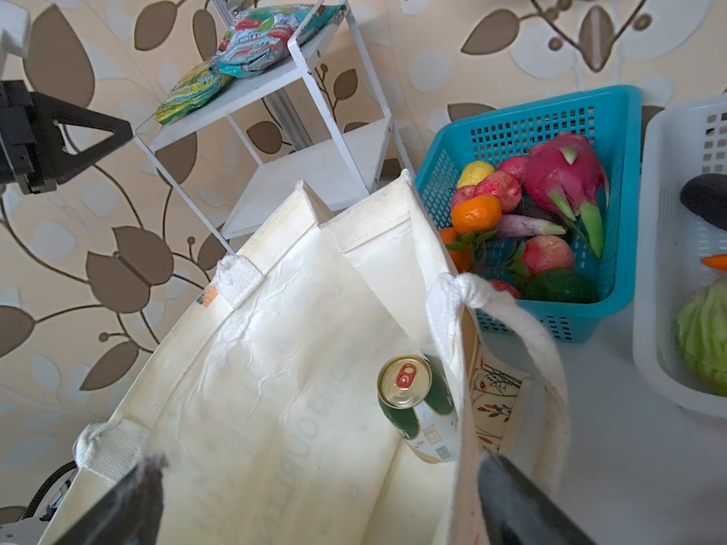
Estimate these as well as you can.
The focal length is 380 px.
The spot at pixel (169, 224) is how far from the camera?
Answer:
70.0 cm.
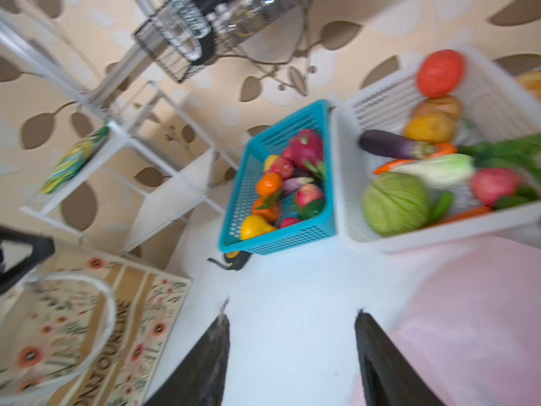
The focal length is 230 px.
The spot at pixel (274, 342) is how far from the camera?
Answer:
40.3 cm.
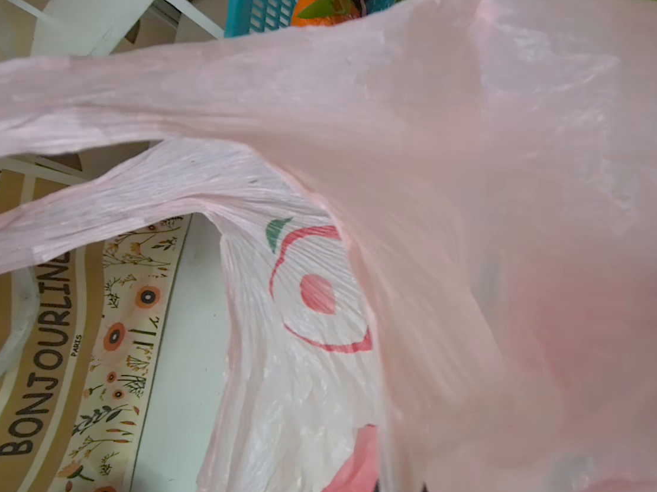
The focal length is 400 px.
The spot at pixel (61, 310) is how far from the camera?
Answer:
47.0 cm.
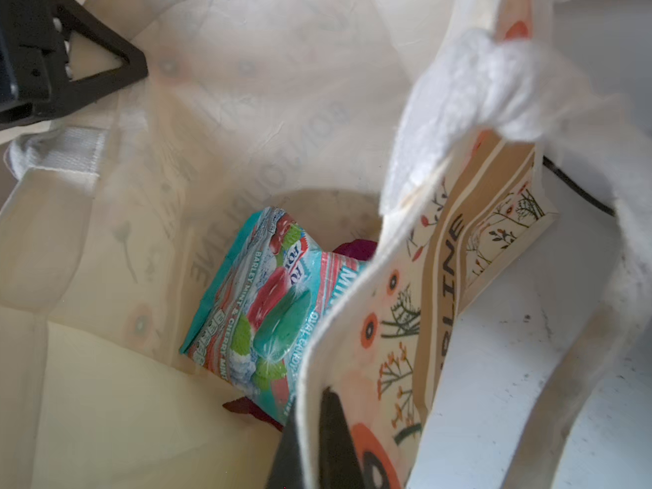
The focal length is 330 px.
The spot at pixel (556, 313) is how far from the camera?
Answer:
29.4 cm.
